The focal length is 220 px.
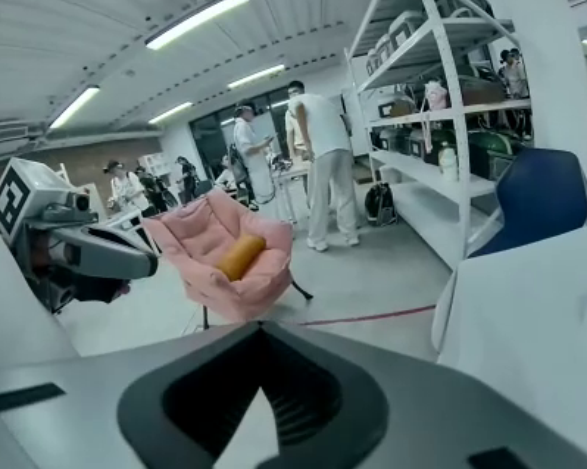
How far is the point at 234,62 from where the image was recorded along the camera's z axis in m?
3.64

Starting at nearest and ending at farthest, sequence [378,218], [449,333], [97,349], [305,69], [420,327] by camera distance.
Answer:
[449,333] < [420,327] < [97,349] < [378,218] < [305,69]

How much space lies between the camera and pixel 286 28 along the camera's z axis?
289.6 centimetres

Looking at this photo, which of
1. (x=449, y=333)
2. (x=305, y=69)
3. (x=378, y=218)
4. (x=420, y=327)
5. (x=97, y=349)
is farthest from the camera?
(x=305, y=69)

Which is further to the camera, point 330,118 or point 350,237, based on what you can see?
point 350,237

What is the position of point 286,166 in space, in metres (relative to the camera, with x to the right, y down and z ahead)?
(-0.071, -0.722, 2.311)

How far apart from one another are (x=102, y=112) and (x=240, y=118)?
155.78 inches

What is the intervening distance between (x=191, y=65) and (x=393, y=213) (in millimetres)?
4185

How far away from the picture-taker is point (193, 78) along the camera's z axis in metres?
3.75

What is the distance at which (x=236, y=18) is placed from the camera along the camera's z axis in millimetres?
2215

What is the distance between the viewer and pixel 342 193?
2.00m

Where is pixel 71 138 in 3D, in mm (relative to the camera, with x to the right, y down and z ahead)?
(-4703, -1994, 3126)

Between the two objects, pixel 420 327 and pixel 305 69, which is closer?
pixel 420 327

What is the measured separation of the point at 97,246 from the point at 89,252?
0.43 inches

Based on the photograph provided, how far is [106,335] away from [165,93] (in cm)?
491.3

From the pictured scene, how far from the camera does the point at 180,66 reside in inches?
119.87

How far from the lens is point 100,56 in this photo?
171.0 cm

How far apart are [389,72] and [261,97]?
3.77 m

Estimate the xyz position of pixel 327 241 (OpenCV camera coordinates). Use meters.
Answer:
(0.355, 0.079, 2.348)

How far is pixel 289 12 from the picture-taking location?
241.6cm

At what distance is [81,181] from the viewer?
3.44 meters

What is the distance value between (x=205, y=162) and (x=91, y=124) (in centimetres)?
296.3

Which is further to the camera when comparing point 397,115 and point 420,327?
point 397,115
